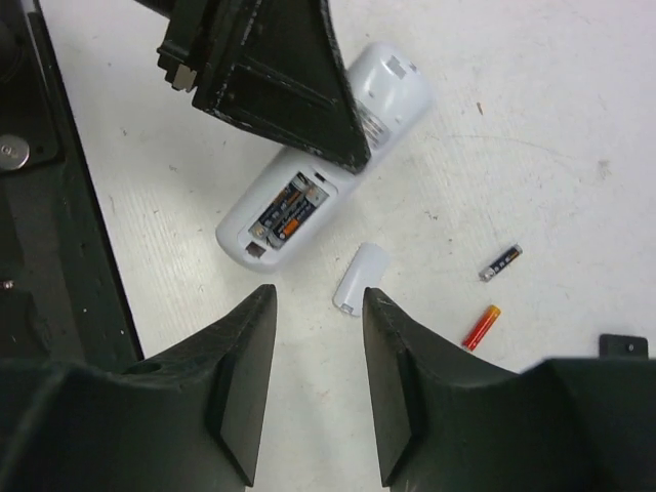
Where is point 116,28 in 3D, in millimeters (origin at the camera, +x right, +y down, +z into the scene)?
(-185, -192, 353)

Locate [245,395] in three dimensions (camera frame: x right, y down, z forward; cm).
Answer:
(-1.8, 3.4, 9.2)

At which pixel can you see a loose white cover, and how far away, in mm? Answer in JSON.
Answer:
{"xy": [361, 277], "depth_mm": 342}

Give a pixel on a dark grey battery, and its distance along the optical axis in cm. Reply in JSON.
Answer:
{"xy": [500, 261], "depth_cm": 34.5}

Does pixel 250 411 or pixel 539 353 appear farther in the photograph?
pixel 539 353

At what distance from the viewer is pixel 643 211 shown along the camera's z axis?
1.219 ft

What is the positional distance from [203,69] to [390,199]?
8.75 inches

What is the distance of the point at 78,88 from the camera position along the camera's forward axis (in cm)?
34.4

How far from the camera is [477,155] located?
0.365m

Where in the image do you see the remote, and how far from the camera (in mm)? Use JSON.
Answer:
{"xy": [395, 93], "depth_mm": 192}

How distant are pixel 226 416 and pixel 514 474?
5.0 cm

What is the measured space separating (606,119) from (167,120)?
0.406m

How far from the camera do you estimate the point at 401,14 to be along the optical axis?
14.82 inches

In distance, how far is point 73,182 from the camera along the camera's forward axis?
333 mm

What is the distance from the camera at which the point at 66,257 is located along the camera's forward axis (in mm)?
324

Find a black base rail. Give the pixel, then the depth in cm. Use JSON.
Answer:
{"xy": [41, 257], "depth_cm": 32.2}

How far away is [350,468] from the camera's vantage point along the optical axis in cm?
32.2

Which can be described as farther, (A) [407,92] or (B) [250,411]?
(A) [407,92]

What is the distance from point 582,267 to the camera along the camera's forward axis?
35.9 cm

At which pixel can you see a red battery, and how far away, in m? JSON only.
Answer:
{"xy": [480, 327], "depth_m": 0.336}

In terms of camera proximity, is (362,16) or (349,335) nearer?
(349,335)

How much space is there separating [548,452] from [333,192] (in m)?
0.185
